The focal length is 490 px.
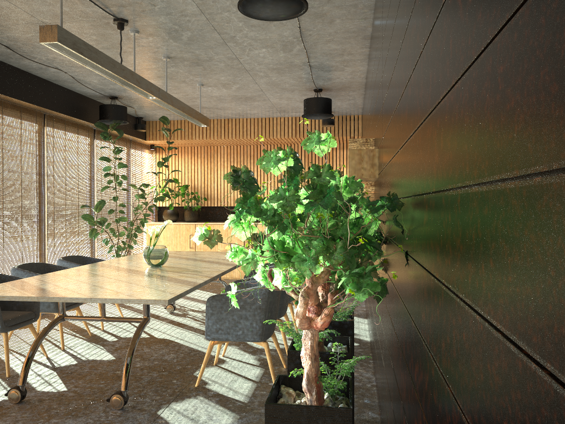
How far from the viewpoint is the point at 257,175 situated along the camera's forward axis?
1165cm

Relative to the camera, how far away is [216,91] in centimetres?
796

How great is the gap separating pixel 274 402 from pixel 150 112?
28.2ft

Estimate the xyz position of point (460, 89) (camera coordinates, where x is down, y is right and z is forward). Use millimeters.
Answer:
(-243, 354, 973)

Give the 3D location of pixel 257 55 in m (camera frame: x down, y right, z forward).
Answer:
(-1.93, -0.31, 6.05)

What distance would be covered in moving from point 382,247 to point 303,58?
3532mm

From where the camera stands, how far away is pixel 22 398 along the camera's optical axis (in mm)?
4086

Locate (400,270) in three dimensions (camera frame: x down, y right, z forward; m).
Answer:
(0.26, 0.52, 2.16)

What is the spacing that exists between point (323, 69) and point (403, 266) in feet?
16.8

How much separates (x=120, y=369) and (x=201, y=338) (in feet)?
4.30

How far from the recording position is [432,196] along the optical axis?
1.31 metres

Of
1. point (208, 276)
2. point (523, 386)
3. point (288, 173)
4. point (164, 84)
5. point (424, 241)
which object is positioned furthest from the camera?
point (164, 84)

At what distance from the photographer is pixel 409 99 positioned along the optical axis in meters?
1.82

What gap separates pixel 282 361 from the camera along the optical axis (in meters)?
4.89

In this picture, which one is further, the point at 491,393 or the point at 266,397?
the point at 266,397

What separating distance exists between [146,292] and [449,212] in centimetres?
333

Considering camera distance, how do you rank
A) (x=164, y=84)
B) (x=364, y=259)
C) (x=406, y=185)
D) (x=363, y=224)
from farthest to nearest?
(x=164, y=84)
(x=363, y=224)
(x=406, y=185)
(x=364, y=259)

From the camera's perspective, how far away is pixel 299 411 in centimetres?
181

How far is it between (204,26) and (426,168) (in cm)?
425

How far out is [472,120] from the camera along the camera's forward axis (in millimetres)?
876

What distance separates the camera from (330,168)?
1.83 meters

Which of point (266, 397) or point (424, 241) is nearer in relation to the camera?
point (424, 241)

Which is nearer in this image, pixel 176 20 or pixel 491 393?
pixel 491 393
